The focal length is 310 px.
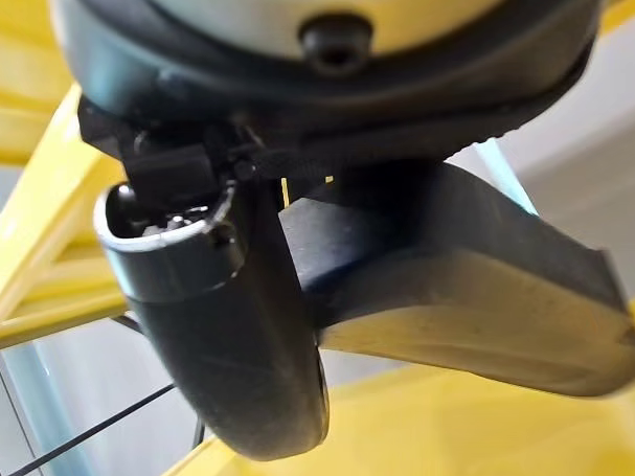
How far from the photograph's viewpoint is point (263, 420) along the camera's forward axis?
0.259 ft

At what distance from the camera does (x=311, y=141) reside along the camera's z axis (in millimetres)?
59

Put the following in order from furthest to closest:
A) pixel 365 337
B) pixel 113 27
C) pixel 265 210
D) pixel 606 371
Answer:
1. pixel 606 371
2. pixel 365 337
3. pixel 265 210
4. pixel 113 27

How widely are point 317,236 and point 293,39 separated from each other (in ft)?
0.19

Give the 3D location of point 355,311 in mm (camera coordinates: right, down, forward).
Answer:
(10, 20, 84)

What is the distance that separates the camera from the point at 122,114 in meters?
0.06

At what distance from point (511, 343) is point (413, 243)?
0.05 metres

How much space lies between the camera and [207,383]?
0.226 feet

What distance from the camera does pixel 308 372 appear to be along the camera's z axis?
0.254 ft

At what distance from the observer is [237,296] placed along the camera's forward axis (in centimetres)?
5.9

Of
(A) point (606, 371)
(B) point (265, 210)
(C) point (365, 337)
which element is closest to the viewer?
(B) point (265, 210)

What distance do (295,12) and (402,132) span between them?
1.02 inches

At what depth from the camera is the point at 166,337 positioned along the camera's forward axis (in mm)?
61

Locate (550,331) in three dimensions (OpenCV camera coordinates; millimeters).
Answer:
(79, 31, 105)

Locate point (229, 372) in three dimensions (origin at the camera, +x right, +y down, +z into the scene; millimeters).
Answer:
(-19, 30, 68)

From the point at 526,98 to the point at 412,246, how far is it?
40mm

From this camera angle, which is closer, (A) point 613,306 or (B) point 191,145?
(B) point 191,145

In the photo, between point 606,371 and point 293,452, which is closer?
point 293,452

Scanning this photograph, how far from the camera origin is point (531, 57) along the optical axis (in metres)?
0.05

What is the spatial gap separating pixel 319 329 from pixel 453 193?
5.6 centimetres

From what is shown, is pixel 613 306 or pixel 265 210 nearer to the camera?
pixel 265 210

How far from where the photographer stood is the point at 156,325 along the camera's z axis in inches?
2.36

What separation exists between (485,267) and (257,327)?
0.07 m
